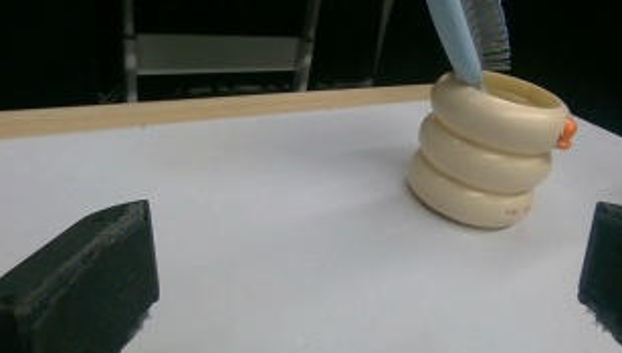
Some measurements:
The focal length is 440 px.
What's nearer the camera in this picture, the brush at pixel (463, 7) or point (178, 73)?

Going with the brush at pixel (463, 7).

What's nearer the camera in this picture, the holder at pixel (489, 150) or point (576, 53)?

Going with the holder at pixel (489, 150).

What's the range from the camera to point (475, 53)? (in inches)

I'd estimate 11.2 inches.

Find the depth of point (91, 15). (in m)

1.251 meters or so.

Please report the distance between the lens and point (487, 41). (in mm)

Roughly 287 millimeters from the viewpoint.

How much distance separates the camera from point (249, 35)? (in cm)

Approximately 181.9 centimeters.

